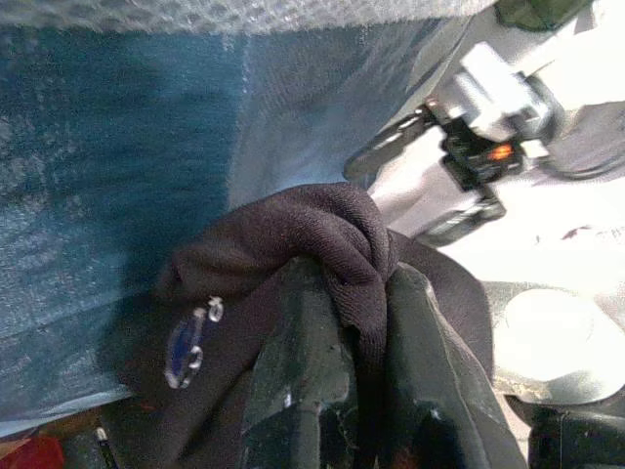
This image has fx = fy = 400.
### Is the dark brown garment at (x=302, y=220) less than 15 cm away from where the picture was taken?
yes

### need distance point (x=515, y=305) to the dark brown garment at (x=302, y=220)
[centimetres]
24.9 cm

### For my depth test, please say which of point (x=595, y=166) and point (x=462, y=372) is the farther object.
point (x=595, y=166)

